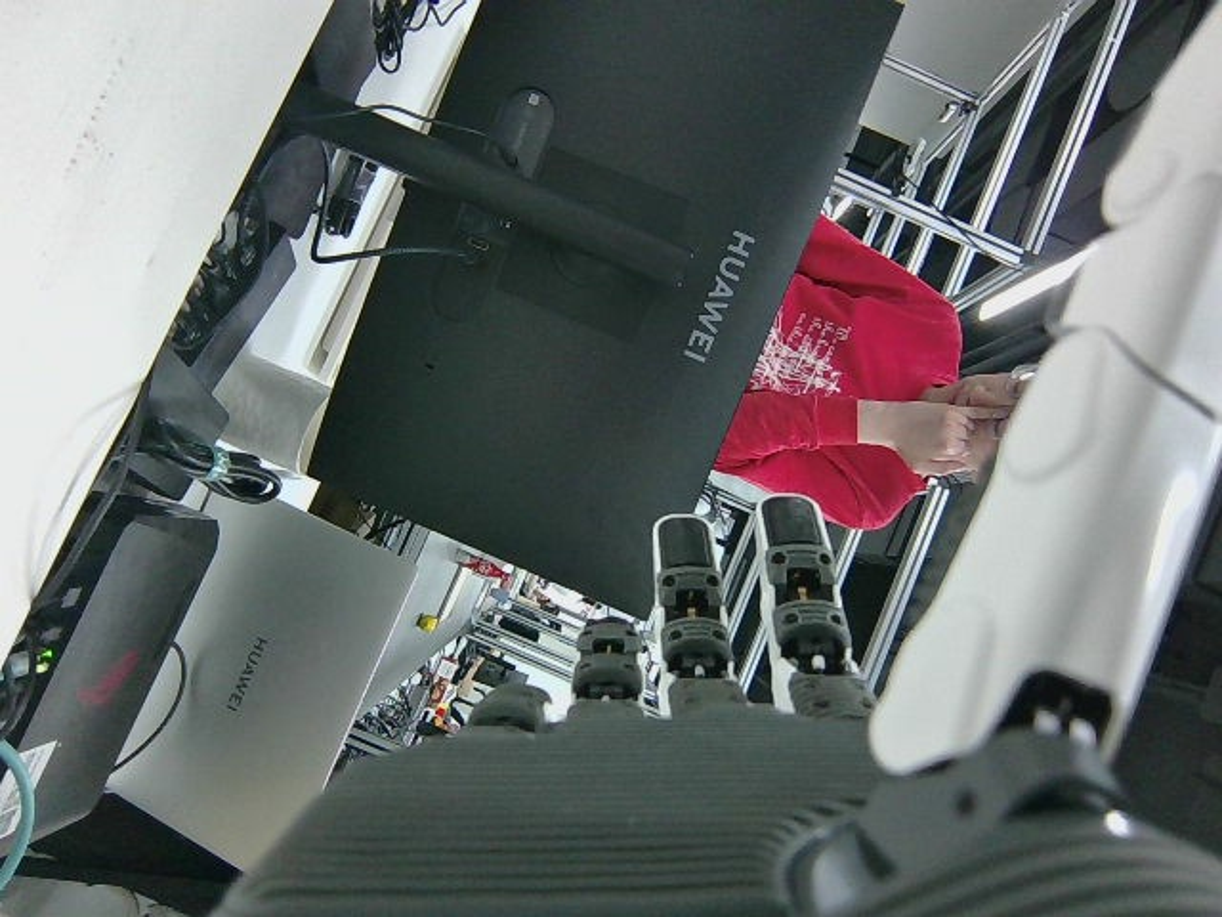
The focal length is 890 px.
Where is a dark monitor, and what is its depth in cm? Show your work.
Location: (537, 396)
Edge pixels: (420, 162), (773, 312)
Size in the image = √((773 − 420)² + (312 − 162)²) = 384 px
Actual size ≈ 28.1 cm
Distance from the camera = focal length × actual size / size in the image = 890 × 28.1 / 384 = 65.1 cm
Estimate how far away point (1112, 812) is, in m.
0.069
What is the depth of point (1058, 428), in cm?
7.9
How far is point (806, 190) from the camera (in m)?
0.674
